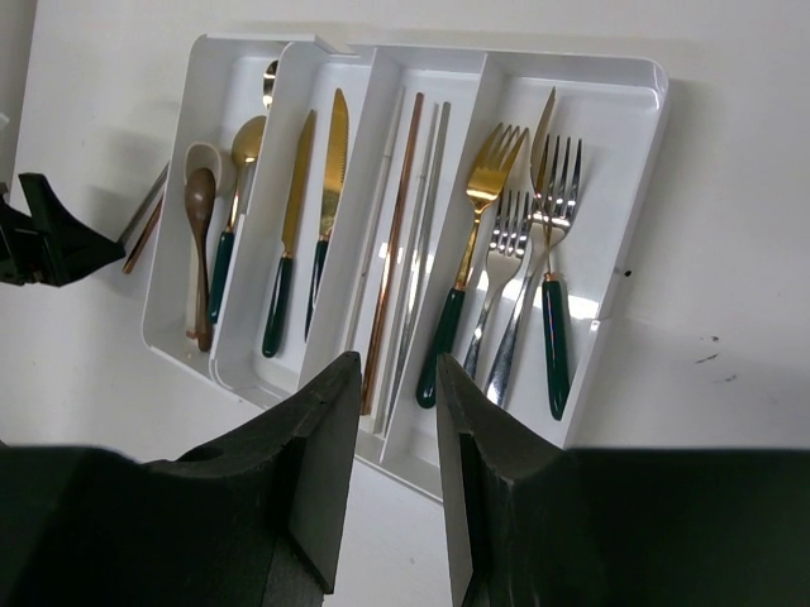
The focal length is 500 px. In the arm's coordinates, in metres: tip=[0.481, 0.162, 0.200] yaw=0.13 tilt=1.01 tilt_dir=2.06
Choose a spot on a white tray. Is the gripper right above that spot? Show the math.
White tray: pixel (611, 98)
Going straight down, the gripper lands at: (544, 343)
Gap right in the image ≈ 0.039 m
Gap up in the image ≈ 0.141 m
Image right, in the arm's axes = (cos(yaw), sin(yaw)) = (cos(0.13), sin(0.13)) = (0.992, 0.130)
Image up, in the arm's axes = (-sin(yaw), cos(yaw)) = (-0.130, 0.992)
Move = gap right * image right + gap up * image up = 0.039 * (0.992, 0.130) + 0.141 * (-0.130, 0.992) = (0.020, 0.145) m
New position = tip + move = (0.481, 0.162) + (0.020, 0.145) = (0.501, 0.307) m
Distance to move = sqrt(0.020^2 + 0.145^2) = 0.146 m
Lined up (within 0.02 m)? 0.146 >= 0.02, so no
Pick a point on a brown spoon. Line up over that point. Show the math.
Brown spoon: pixel (200, 189)
Going straight down, the gripper lands at: (544, 343)
Gap right in the image ≈ -0.278 m
Gap up in the image ≈ 0.121 m
Image right, in the arm's axes = (cos(yaw), sin(yaw)) = (cos(0.13), sin(0.13)) = (0.992, 0.130)
Image up, in the arm's axes = (-sin(yaw), cos(yaw)) = (-0.130, 0.992)
Move = gap right * image right + gap up * image up = -0.278 * (0.992, 0.130) + 0.121 * (-0.130, 0.992) = (-0.292, 0.084) m
New position = tip + move = (0.481, 0.162) + (-0.292, 0.084) = (0.189, 0.246) m
Distance to move = sqrt((-0.292)^2 + 0.084^2) = 0.304 m
Lined up to begin with (within 0.02 m)? 0.304 >= 0.02, so no
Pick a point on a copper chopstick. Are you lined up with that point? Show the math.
Copper chopstick: pixel (375, 342)
Going straight down, the gripper lands at: (544, 343)
Gap right in the image ≈ -0.122 m
Gap up in the image ≈ -0.003 m
Image right, in the arm's axes = (cos(yaw), sin(yaw)) = (cos(0.13), sin(0.13)) = (0.992, 0.130)
Image up, in the arm's axes = (-sin(yaw), cos(yaw)) = (-0.130, 0.992)
Move = gap right * image right + gap up * image up = -0.122 * (0.992, 0.130) + (-0.003) * (-0.130, 0.992) = (-0.121, -0.019) m
New position = tip + move = (0.481, 0.162) + (-0.121, -0.019) = (0.360, 0.143) m
Distance to move = sqrt((-0.121)^2 + (-0.019)^2) = 0.122 m
Lined up (within 0.02 m)? 0.122 >= 0.02, so no
